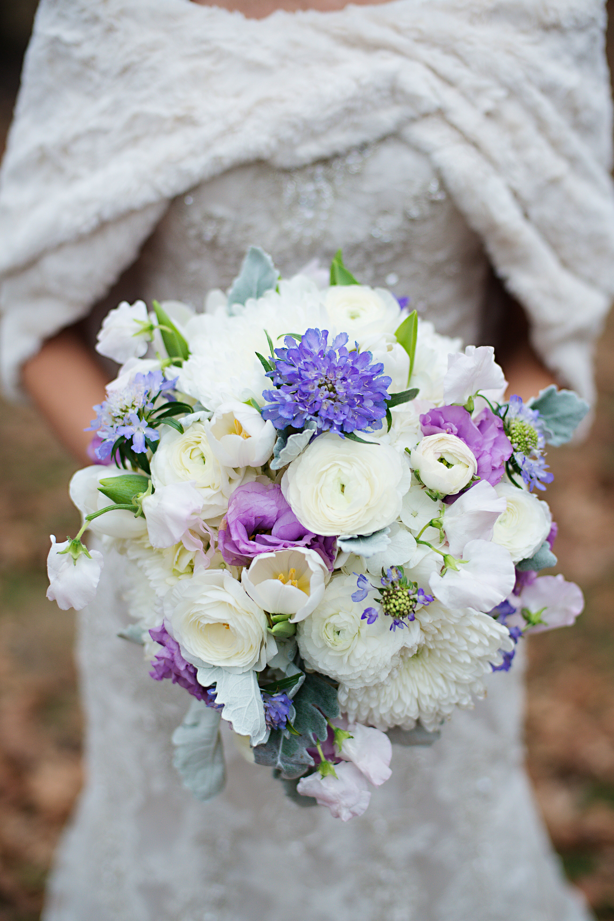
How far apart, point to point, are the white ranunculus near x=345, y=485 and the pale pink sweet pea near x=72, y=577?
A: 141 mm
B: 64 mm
A: 141 mm
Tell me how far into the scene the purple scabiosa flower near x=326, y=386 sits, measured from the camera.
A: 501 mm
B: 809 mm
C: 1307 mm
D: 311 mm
A: 501 mm
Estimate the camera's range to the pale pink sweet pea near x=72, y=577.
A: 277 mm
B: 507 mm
B: 507 mm
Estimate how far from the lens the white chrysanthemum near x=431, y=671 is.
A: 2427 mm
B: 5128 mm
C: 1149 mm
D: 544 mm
D: 544 mm
